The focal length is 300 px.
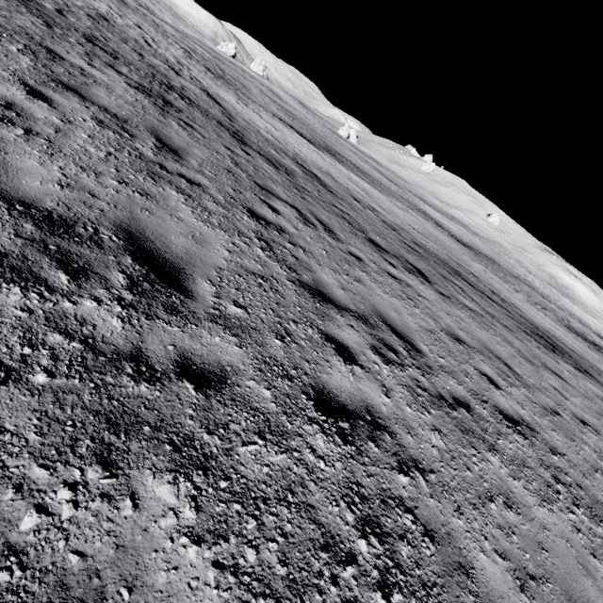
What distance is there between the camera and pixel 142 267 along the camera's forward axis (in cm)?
295

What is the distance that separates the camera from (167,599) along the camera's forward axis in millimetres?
1375

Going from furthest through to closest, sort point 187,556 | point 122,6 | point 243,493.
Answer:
point 122,6 → point 243,493 → point 187,556

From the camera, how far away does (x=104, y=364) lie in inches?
79.7

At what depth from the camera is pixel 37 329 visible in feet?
6.39

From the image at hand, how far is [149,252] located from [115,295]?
2.71 feet

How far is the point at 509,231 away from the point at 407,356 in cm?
9360

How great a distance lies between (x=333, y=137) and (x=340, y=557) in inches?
2508

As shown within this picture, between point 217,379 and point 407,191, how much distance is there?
55670 mm

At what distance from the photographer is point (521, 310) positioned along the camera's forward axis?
56.8 feet

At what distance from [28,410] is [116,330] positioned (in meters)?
0.76

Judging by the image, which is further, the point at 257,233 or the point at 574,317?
the point at 574,317

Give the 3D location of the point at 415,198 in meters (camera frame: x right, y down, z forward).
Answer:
(18.98, -17.11, 50.00)

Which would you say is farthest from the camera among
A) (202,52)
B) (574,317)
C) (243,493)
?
(574,317)

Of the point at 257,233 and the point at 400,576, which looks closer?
the point at 400,576

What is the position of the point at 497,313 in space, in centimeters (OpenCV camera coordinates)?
(815, 49, 1252)

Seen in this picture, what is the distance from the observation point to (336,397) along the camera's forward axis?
3135 mm

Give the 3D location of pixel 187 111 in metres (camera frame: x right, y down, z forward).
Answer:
(-3.52, -5.88, 9.34)

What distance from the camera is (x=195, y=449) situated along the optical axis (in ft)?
6.37

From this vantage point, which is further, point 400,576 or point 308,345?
point 308,345

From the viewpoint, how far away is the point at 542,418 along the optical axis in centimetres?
610

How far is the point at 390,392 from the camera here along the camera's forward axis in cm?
379

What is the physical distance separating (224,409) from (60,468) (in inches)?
39.2
